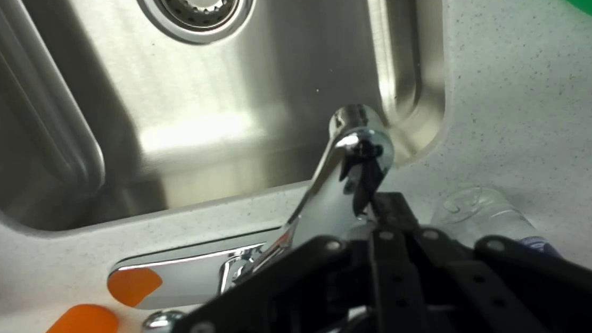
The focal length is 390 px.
What distance separates pixel (375, 209) from pixel (65, 269)? I need it in inches. Number only.
12.7

Give the pixel coordinates of the tap nozzle.
(331, 200)

